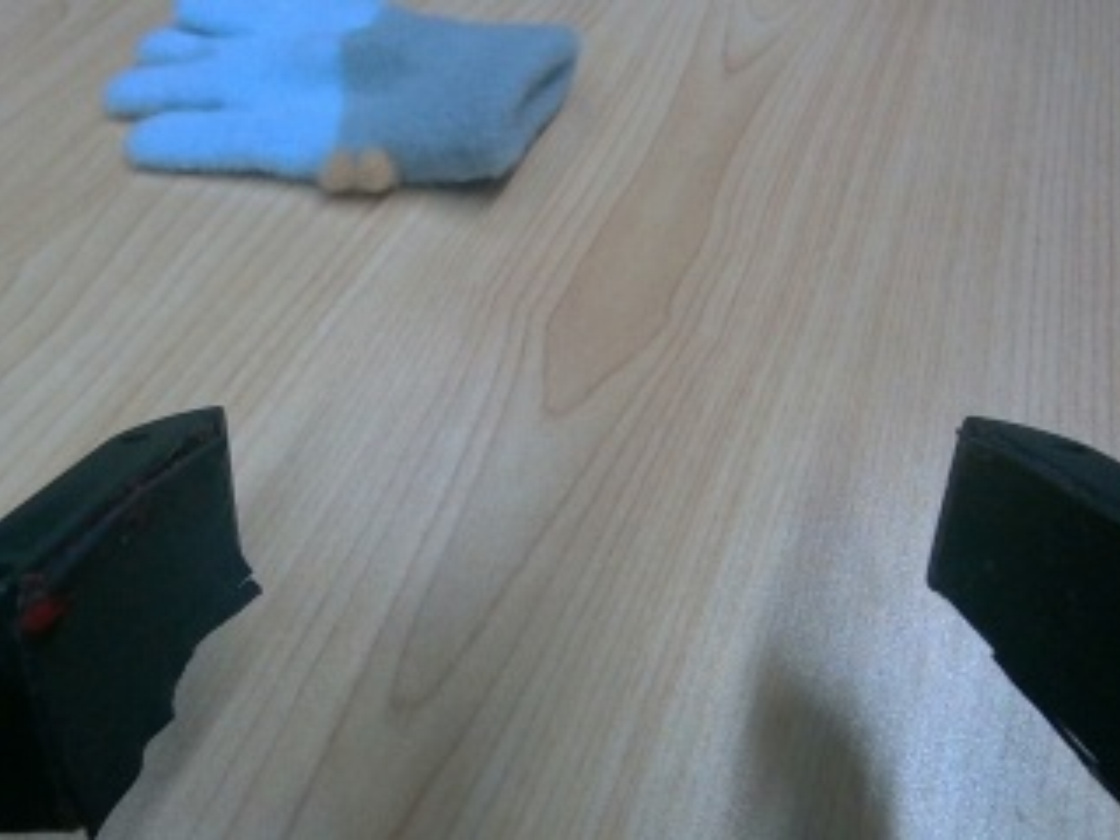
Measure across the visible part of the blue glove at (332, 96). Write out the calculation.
Real span ≈ 12.8 cm
Endpoints: (106, 96), (565, 96)
Apparent span = 565 - 106 = 459 px
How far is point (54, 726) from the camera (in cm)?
6.2
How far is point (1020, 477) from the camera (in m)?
0.08
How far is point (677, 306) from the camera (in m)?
0.16
